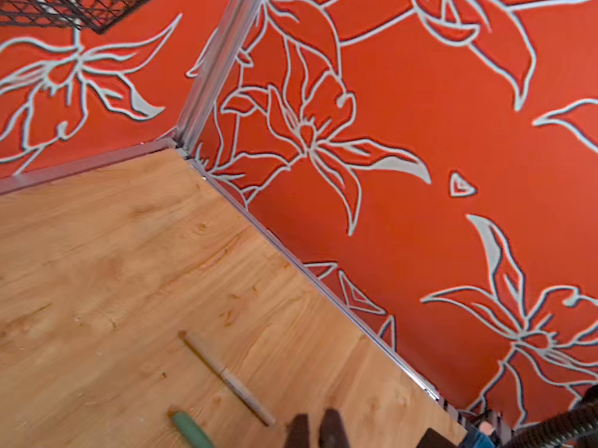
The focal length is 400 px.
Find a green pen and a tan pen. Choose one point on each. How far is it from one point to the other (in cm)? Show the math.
Green pen: at (187, 426), depth ~ 39.4 cm
Tan pen: at (202, 352), depth ~ 46.4 cm
Difference across the image ~ 4.4 cm
Depth difference = 46.4 - 39.4 = 7.0 cm
Straight-line distance = sqrt(difference across the image**2 + depth difference**2) = sqrt(4.4**2 + 7.0**2) = 8.3 cm
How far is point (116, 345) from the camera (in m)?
0.420
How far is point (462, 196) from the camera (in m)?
0.612
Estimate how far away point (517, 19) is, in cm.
51.7
